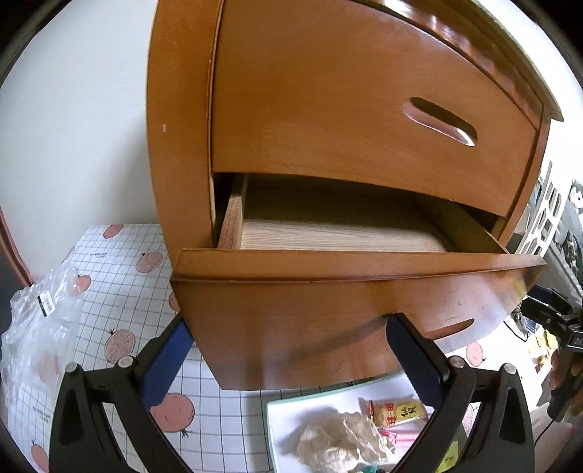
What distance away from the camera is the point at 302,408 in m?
0.23

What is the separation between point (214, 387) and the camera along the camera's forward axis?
244 millimetres

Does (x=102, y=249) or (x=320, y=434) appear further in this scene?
(x=102, y=249)

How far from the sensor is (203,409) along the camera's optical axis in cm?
21.5

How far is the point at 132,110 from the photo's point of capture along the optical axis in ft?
1.13

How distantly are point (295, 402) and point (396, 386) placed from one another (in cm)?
15.2

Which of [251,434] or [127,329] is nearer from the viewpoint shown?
[251,434]

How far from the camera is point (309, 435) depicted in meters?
0.20

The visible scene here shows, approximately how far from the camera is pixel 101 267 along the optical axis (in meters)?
0.36

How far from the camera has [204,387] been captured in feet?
0.79

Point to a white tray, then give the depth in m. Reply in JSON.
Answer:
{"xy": [288, 422], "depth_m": 0.215}

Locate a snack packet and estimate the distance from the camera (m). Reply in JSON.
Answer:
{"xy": [397, 413], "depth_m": 0.221}

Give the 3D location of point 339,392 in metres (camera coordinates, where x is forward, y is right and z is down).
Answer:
(0.252, 0.066, 0.197)

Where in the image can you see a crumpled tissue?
(339, 440)

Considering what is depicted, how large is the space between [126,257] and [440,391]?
54.7 centimetres

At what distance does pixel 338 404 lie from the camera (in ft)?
0.79

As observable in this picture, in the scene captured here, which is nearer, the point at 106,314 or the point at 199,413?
the point at 199,413

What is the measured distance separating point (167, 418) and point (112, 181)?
556 mm

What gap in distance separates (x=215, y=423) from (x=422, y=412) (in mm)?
287

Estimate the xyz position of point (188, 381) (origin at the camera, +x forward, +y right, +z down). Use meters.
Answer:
(0.243, -0.141, 0.184)

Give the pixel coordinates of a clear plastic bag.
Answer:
(36, 328)
